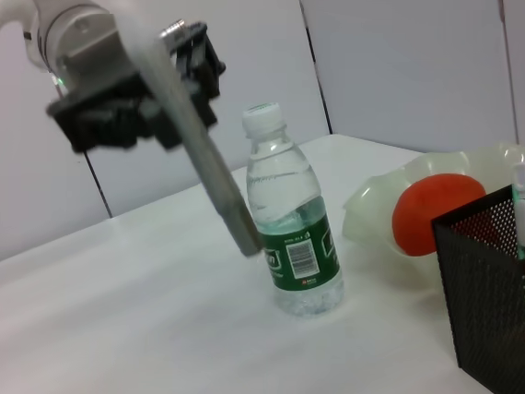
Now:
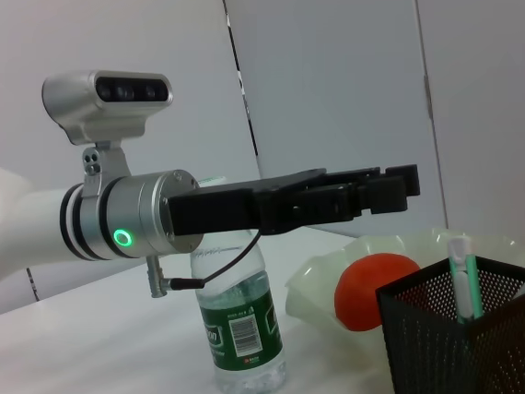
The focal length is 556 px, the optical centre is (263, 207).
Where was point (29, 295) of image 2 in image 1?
[103, 211]
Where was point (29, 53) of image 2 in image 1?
out of view
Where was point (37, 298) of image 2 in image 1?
[110, 214]
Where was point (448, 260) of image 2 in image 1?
[510, 187]
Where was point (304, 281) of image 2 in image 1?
[361, 203]
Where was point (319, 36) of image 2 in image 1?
out of view
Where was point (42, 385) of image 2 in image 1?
[119, 298]
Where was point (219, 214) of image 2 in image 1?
moved
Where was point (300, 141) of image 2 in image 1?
[361, 51]
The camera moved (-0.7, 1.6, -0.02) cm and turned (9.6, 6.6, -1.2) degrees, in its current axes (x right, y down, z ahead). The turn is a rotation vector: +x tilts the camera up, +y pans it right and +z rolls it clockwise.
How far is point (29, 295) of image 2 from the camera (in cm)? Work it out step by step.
Same point in image 1: (103, 211)
Lens distortion: small
With the camera's turn undone = (103, 211) rotated by (-9.6, -6.6, 1.2) degrees = (27, 303)
Shift in y = 303 − 295 = 8 px, too small to triangulate
Depth by eye ≈ 84.5 cm
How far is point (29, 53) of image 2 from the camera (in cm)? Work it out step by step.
Same point in image 1: out of view, so can't triangulate
Depth by eye ≈ 80.5 cm
